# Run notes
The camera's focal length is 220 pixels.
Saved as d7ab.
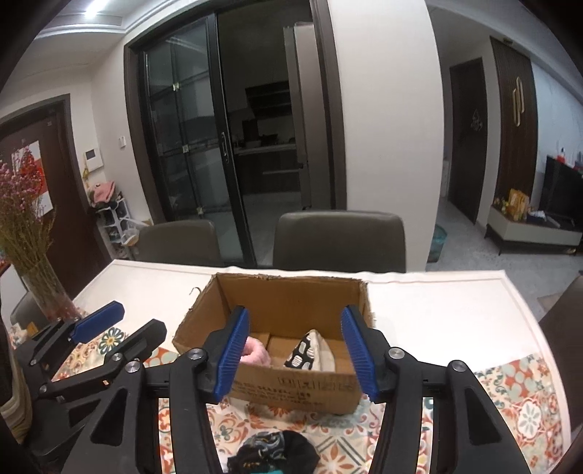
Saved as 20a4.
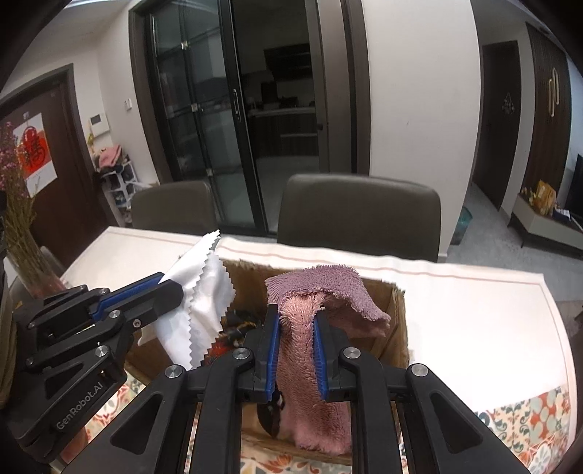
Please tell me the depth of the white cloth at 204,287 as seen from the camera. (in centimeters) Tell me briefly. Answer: Close to 13.6 cm.
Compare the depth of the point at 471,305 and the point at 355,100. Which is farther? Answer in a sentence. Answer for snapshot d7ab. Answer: The point at 355,100 is the farther one.
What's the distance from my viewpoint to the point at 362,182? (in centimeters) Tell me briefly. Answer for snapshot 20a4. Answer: Depth: 45.5 cm.
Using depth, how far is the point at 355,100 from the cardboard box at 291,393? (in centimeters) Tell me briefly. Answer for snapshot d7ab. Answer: Around 125.4 cm.
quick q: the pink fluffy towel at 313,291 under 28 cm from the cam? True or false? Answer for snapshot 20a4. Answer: True.
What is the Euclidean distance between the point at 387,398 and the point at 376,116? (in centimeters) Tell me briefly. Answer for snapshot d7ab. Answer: Estimated: 126.9 cm.
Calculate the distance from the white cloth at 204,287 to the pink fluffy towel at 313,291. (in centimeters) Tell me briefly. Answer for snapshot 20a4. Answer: Close to 7.1 cm.
